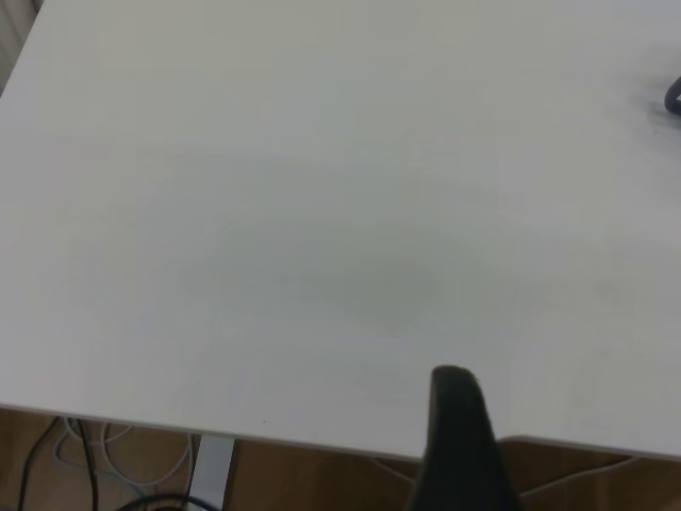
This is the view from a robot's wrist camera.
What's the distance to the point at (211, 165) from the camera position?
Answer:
Roughly 53.5 cm from the viewpoint.
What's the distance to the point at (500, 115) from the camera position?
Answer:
Roughly 56.7 cm from the viewpoint.
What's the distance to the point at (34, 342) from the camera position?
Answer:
Roughly 46.6 cm from the viewpoint.
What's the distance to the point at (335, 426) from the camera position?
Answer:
Roughly 44.7 cm from the viewpoint.
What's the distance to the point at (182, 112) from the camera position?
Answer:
Roughly 55.6 cm from the viewpoint.
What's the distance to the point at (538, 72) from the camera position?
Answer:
Roughly 58.9 cm from the viewpoint.
